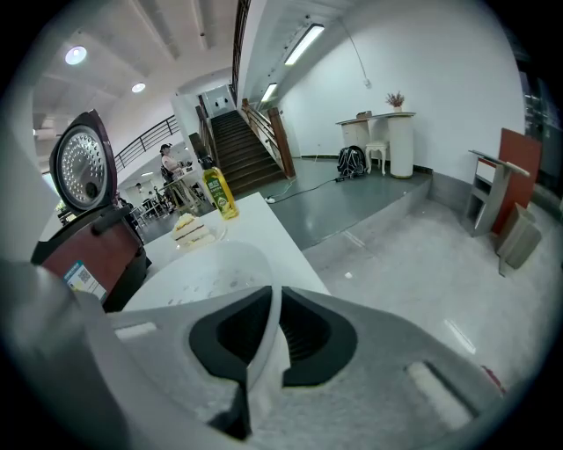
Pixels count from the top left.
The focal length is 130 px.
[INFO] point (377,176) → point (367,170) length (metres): 0.19
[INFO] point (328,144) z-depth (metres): 2.70
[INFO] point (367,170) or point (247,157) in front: point (367,170)
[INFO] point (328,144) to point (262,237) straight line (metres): 3.25
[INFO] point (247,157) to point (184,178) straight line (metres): 1.47
